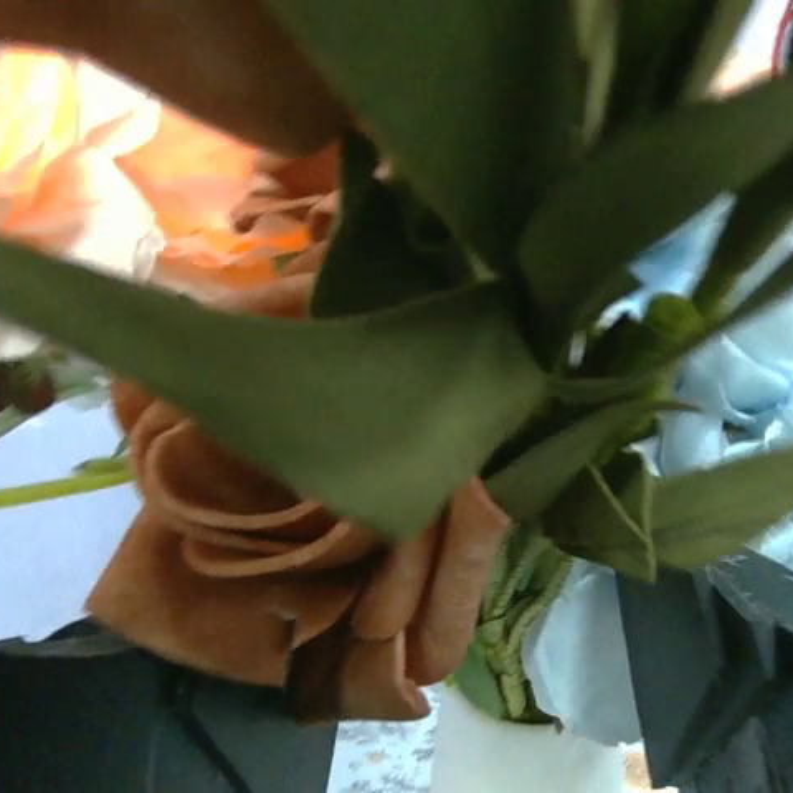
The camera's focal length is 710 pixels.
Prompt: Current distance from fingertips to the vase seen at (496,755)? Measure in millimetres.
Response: Looks like 155 mm.

